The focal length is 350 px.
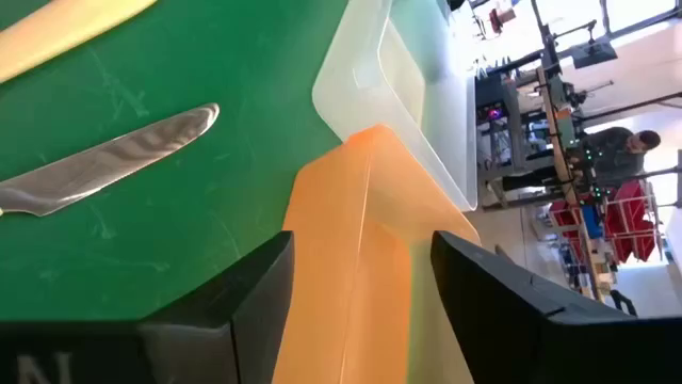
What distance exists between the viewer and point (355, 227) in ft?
0.550

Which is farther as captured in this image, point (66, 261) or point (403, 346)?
point (403, 346)

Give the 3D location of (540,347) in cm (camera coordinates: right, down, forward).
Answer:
(3.6, 2.7, 6.1)

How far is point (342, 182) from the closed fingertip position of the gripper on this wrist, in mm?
87

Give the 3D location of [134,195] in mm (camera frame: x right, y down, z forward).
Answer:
(-90, 1, 152)

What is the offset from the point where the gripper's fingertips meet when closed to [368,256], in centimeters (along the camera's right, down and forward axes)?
(1.4, 3.4, 17.5)

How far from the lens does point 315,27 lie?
0.296 m

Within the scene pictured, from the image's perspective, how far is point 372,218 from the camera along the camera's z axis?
29.8 cm

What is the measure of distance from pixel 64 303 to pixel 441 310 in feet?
1.096

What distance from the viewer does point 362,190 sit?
0.576 ft

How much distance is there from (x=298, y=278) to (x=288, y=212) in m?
0.050

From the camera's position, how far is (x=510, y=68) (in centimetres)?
384.0

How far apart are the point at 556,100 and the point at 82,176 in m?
4.052

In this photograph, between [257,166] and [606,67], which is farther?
[606,67]

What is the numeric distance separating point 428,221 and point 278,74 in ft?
0.559

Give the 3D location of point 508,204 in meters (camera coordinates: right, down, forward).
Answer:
(1.847, 0.126, 3.721)

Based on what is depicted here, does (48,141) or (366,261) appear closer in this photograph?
(48,141)

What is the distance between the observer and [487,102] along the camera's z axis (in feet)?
11.568

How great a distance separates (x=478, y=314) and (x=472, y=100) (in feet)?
1.294

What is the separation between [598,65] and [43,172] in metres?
4.855

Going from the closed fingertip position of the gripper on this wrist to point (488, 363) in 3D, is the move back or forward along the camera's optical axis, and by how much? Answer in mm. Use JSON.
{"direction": "back", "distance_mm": 32}

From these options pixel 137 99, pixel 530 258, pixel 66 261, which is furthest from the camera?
pixel 530 258

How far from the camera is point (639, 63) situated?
357.0cm

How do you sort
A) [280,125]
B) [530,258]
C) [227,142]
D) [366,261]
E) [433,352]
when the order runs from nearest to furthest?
[227,142]
[280,125]
[366,261]
[433,352]
[530,258]

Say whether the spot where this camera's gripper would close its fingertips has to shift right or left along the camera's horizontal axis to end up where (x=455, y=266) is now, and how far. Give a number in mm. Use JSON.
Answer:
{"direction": "right", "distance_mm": 21}

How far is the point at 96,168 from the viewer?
0.141m

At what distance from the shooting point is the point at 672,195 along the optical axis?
12.077ft
